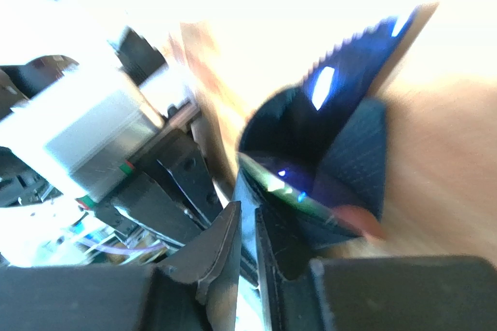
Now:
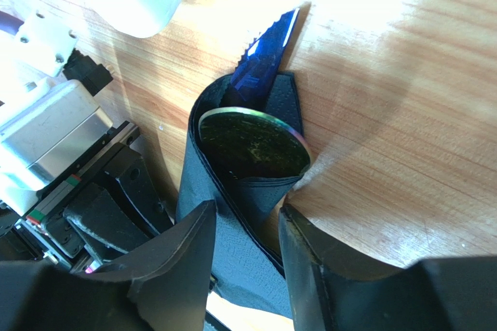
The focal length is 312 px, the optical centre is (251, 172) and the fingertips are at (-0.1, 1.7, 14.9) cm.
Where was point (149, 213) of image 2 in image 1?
[203, 203]
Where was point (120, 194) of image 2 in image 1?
[173, 185]
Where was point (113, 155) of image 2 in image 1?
[167, 144]
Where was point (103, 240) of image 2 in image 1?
[152, 229]
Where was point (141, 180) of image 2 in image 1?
[196, 171]
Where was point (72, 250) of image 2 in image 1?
[124, 229]
